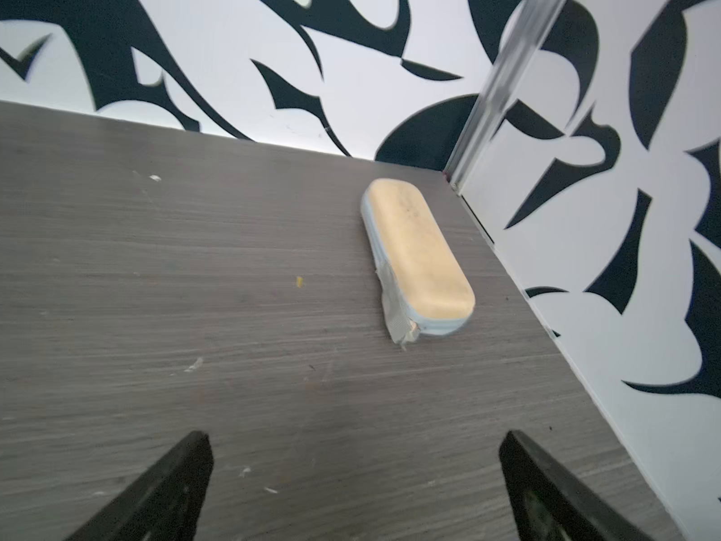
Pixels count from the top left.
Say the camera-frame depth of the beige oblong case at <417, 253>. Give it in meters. 0.276 meters
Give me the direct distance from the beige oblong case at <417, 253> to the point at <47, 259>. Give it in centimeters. 29.0 centimeters
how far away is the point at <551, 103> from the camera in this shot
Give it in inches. 15.8 inches
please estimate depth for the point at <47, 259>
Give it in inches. 8.8 inches
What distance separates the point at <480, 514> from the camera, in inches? 7.5 inches
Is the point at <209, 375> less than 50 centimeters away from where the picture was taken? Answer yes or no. Yes
